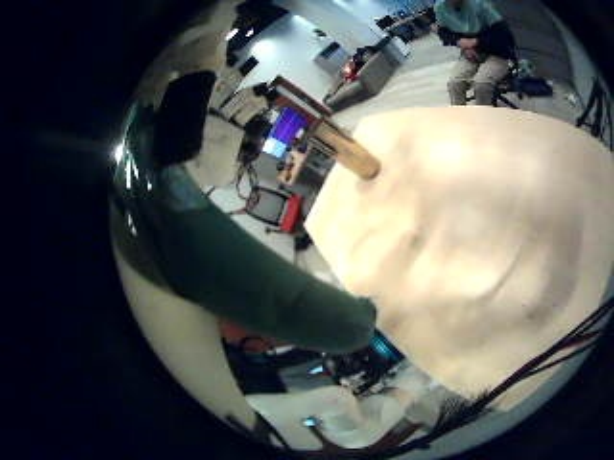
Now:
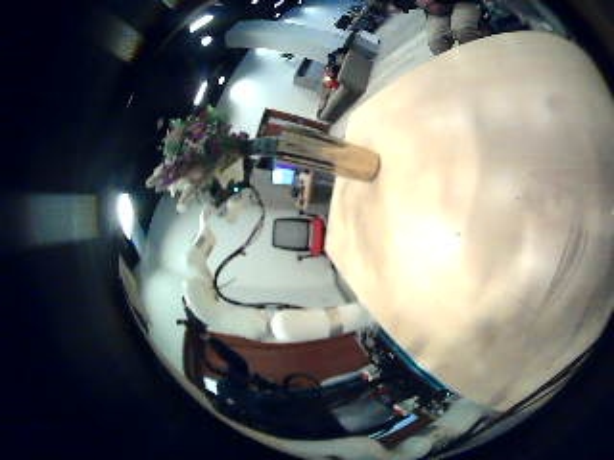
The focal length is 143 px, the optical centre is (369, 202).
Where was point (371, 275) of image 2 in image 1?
[349, 250]
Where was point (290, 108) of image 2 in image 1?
[301, 83]
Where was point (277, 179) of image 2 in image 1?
[267, 148]
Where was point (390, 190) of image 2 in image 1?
[381, 191]
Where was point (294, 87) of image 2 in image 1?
[313, 65]
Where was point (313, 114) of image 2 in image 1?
[321, 96]
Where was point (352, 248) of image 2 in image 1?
[336, 227]
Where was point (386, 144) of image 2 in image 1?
[388, 157]
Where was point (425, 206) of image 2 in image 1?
[403, 207]
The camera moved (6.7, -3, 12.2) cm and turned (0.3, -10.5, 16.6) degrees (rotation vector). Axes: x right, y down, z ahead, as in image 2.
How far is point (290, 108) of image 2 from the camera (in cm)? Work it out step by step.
Same point in image 1: (301, 83)
Lens distortion: too large to triangulate
Depth by eye: about 328.4 cm
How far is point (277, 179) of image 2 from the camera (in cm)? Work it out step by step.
Same point in image 1: (267, 148)
Lens distortion: too large to triangulate
Depth by eye: about 187.6 cm
